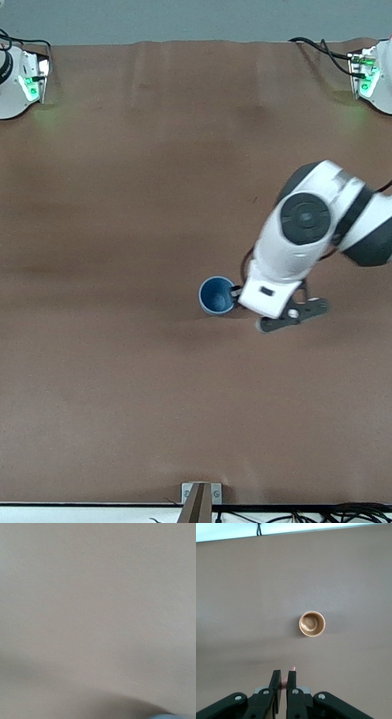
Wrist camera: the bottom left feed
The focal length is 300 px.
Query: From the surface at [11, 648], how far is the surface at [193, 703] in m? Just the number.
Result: 0.193
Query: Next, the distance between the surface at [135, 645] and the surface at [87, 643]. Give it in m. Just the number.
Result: 0.048
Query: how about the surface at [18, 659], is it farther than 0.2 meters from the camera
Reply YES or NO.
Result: YES.
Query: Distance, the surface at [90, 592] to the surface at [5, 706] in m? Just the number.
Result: 0.142
